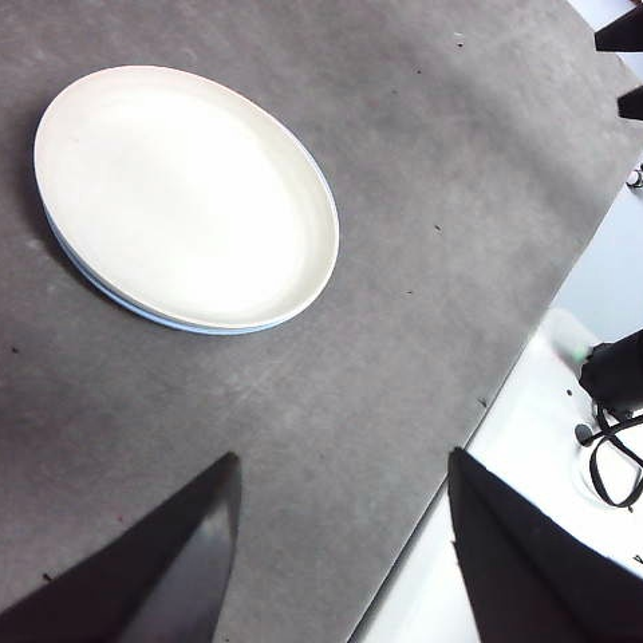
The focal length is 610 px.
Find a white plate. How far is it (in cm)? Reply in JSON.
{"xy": [189, 204], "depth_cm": 42.4}
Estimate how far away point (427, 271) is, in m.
0.514
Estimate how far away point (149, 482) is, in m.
0.343
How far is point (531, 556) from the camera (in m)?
0.081
